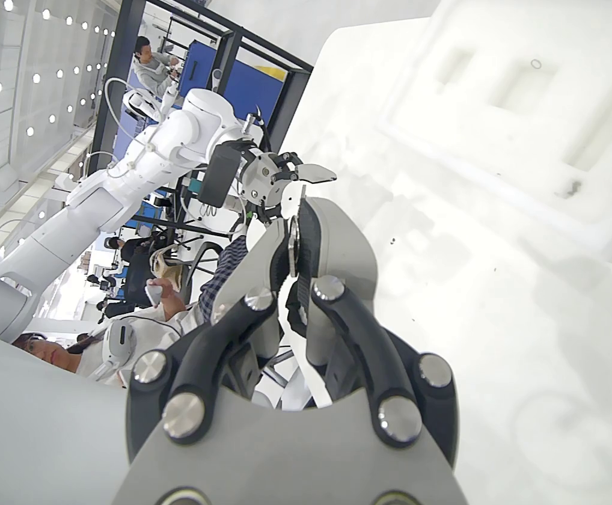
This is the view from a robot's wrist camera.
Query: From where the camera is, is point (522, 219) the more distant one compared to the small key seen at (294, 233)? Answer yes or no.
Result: Yes
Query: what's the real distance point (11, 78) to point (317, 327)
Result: 6.373m
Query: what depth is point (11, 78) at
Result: 3.704m
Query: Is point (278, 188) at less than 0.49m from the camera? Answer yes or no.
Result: Yes
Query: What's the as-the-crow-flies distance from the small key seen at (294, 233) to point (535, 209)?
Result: 0.238m
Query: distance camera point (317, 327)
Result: 0.090m
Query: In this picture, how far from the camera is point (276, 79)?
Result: 2.190m
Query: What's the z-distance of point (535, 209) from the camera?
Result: 0.237m
